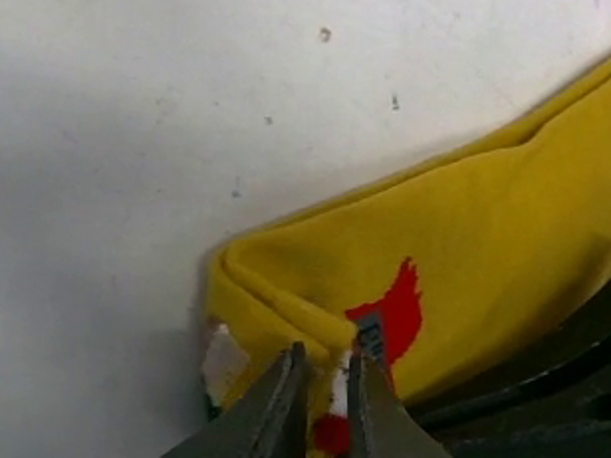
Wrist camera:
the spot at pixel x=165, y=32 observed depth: 15 cm
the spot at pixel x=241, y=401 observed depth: 11 cm
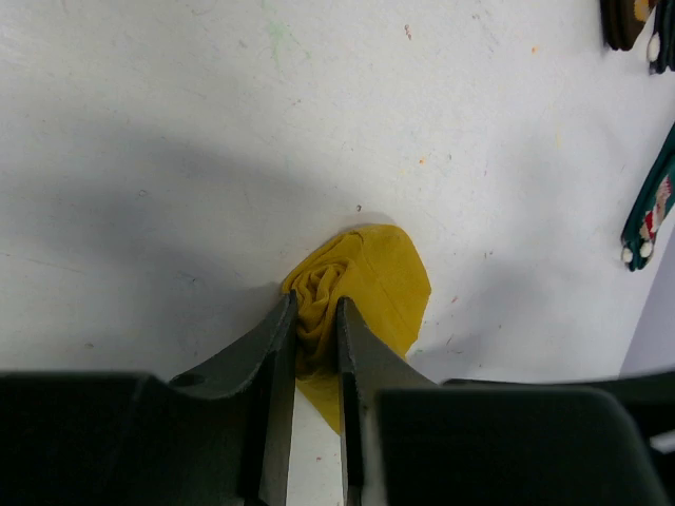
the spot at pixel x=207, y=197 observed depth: 13 cm
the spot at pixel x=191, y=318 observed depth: 14 cm
